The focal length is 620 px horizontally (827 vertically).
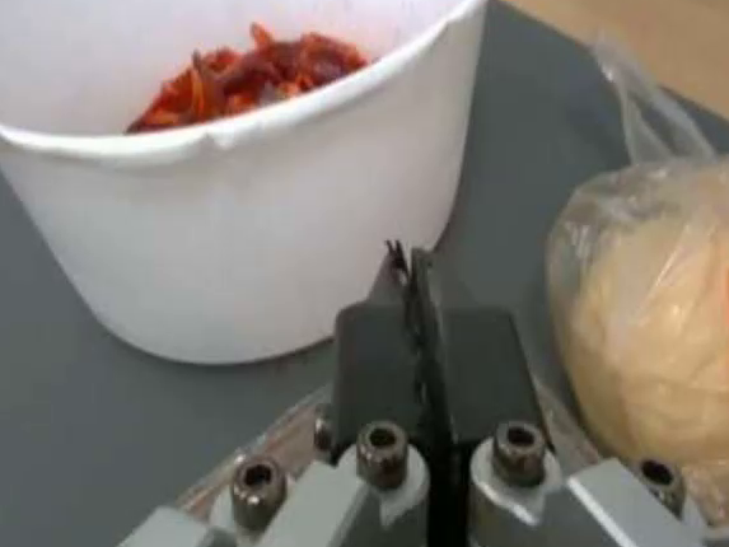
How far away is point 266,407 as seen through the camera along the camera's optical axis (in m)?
0.24

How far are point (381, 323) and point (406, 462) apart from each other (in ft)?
0.11

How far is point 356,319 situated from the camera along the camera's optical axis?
4.96 inches

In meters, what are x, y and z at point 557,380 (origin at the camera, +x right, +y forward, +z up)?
(0.071, 0.228, -0.030)

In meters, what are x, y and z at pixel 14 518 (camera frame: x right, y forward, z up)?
(-0.130, 0.228, -0.069)

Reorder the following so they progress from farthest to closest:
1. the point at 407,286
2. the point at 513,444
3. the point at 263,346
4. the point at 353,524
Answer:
the point at 263,346 → the point at 407,286 → the point at 513,444 → the point at 353,524

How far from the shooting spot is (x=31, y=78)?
0.29 meters

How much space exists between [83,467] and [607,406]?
0.19 m

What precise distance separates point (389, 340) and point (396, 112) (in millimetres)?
88

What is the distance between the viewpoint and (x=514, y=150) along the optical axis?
31.3 centimetres

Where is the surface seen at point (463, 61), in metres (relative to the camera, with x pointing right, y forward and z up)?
(0.034, 0.216, 0.055)

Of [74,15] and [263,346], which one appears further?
[74,15]

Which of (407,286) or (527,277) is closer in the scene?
(407,286)

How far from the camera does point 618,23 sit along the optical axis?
0.38 metres

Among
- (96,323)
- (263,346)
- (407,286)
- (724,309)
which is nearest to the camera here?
(407,286)

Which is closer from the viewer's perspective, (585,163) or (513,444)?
(513,444)

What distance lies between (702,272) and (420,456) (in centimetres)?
11.9

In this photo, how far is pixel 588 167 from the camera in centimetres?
29.9

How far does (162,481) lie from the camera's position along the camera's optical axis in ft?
0.75

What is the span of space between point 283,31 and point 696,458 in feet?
0.92

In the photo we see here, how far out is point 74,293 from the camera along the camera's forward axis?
0.29 metres

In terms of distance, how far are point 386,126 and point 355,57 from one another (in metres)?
0.15

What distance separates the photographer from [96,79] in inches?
12.77
